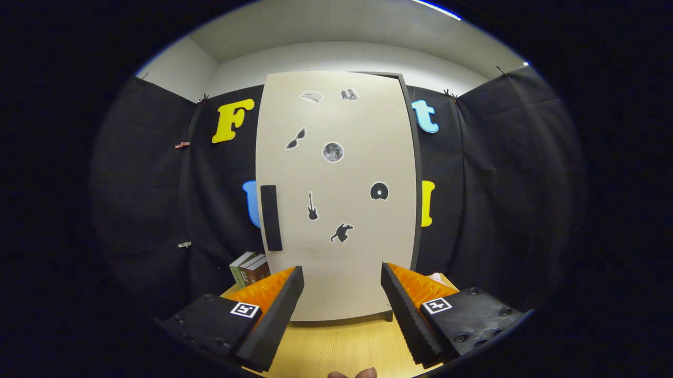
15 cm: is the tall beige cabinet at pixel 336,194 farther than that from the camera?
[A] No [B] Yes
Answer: B
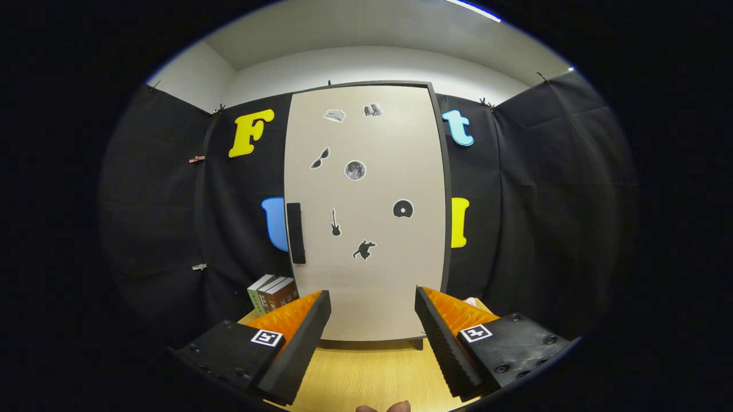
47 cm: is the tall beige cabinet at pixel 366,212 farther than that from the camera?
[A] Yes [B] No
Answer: B
